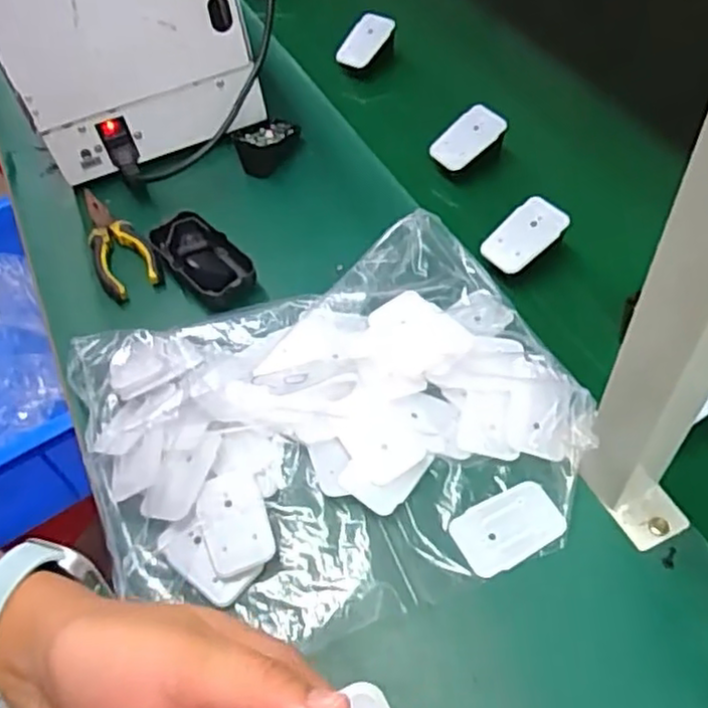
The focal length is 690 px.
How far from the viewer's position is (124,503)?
1.587ft

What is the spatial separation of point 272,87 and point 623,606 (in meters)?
0.612

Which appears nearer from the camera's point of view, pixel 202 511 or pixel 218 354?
pixel 202 511

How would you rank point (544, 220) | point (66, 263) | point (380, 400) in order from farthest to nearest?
point (66, 263)
point (544, 220)
point (380, 400)

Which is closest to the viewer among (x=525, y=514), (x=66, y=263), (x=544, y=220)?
(x=525, y=514)

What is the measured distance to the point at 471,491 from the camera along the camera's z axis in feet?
1.545

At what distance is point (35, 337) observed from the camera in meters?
0.858

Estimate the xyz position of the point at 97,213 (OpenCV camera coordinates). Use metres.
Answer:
(-0.246, -0.134, 0.663)

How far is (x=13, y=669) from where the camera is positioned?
10.62 inches

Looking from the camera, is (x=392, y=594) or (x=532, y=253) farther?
(x=532, y=253)

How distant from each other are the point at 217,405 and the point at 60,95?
0.338 metres

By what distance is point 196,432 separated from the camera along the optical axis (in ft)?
1.634

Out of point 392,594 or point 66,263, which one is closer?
point 392,594

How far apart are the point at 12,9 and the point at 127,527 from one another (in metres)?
0.426

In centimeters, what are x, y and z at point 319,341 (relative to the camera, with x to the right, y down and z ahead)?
(-2.7, -1.0, 53.7)

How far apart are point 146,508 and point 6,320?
484 mm

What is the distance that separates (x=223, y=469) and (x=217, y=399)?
57mm

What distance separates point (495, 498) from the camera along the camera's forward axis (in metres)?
0.464

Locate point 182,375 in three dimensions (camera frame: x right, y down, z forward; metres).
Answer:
(-0.131, 0.016, 0.529)

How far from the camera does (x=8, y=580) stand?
0.954ft

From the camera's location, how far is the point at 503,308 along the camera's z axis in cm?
54.9

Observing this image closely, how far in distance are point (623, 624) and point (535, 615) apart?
51 millimetres

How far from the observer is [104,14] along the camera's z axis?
1.951 ft
